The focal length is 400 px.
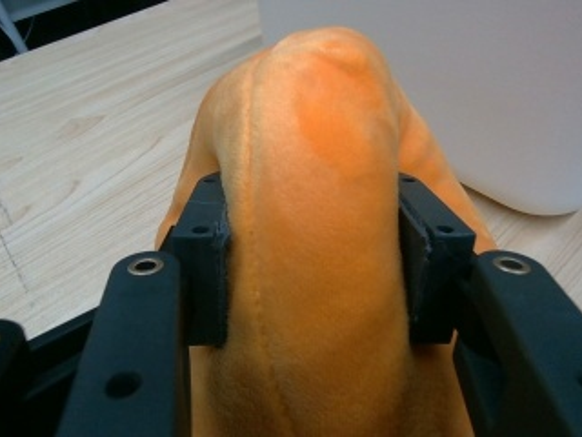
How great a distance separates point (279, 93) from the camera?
89mm

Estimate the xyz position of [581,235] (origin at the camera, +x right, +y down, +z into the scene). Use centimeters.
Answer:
(15.1, 0.9, 20.8)

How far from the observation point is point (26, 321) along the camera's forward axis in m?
0.190

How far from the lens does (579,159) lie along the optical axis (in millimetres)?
174

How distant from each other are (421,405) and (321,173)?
54 millimetres

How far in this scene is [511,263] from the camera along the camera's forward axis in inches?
3.06

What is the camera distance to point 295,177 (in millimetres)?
83

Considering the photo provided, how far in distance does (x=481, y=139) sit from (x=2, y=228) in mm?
277

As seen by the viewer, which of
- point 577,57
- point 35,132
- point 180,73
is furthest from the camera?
point 180,73

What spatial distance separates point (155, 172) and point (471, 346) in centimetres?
22.9

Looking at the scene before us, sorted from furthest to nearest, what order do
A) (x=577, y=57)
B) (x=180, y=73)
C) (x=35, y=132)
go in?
(x=180, y=73)
(x=35, y=132)
(x=577, y=57)

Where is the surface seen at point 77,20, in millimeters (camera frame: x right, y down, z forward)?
(-953, -881, 1713)

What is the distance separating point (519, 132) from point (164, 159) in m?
0.211

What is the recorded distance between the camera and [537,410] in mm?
52

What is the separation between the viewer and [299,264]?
0.080m

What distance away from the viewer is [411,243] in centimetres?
8.7

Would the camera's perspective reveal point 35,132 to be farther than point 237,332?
Yes

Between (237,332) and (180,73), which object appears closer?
(237,332)

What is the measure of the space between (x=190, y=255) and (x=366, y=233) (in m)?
0.037

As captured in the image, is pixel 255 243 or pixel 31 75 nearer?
pixel 255 243

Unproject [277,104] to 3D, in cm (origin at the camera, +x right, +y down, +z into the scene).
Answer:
(-0.3, -2.5, 8.8)

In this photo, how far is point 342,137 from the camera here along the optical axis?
8.6 centimetres

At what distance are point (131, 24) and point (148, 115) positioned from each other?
196mm
